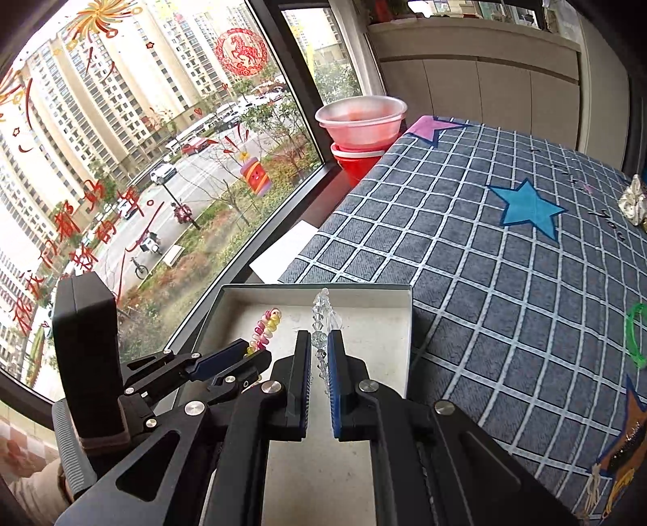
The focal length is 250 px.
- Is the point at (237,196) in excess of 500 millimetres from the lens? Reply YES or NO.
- YES
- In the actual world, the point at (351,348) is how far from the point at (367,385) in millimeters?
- 137 millimetres
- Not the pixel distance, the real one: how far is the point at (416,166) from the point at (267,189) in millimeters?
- 786 millimetres
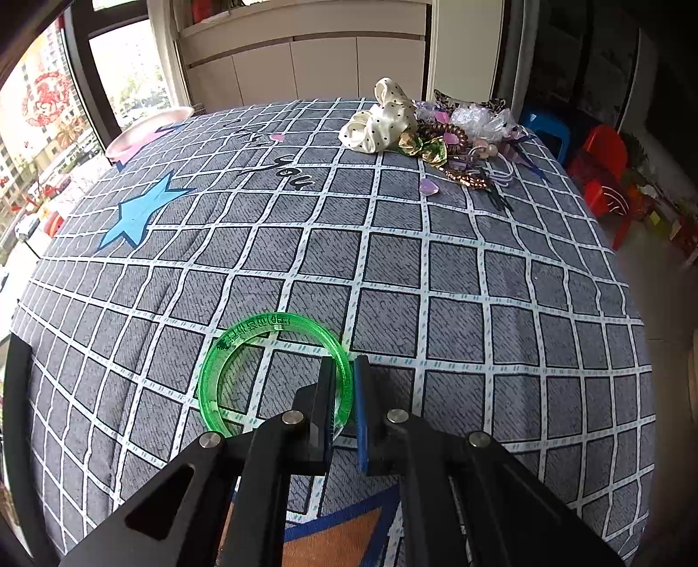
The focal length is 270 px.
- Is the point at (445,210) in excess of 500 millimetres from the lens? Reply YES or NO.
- NO
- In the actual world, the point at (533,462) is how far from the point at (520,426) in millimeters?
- 24 millimetres
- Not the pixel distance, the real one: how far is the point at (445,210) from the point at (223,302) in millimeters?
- 169 millimetres
